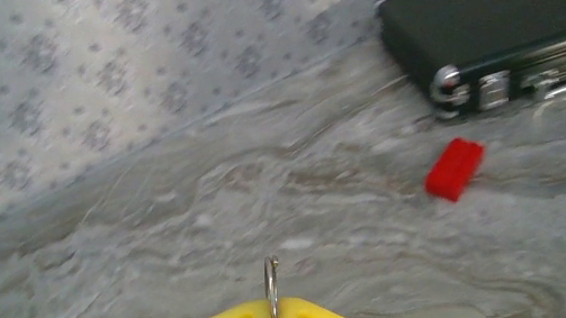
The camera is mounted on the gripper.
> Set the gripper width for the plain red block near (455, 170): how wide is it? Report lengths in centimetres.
Roughly 3.5 centimetres.
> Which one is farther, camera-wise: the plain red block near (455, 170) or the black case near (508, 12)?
The black case.
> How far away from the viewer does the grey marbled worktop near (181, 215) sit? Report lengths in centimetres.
Roughly 49.8 centimetres.
